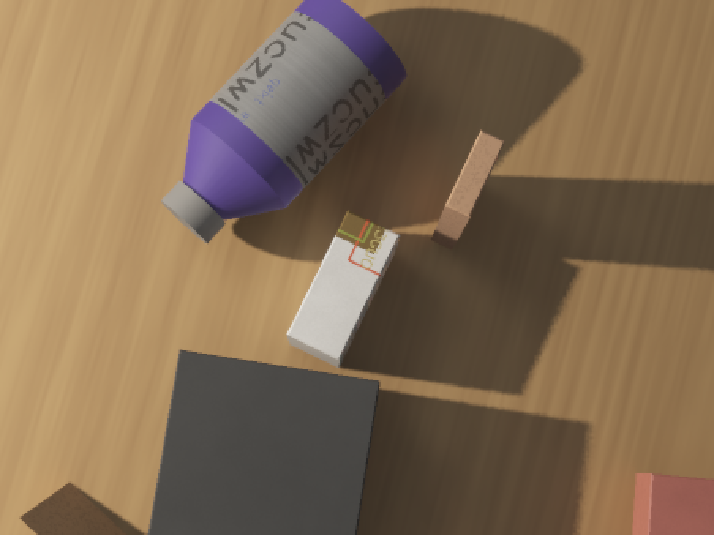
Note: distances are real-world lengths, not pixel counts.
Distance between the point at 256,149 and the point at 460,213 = 10.2cm
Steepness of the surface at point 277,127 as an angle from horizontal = 13°
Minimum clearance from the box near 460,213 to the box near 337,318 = 1.8cm
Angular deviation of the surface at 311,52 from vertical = 81°
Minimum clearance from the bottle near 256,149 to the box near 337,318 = 2.5cm
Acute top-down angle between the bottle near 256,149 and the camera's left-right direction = 48°
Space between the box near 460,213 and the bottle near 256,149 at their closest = 4.9cm
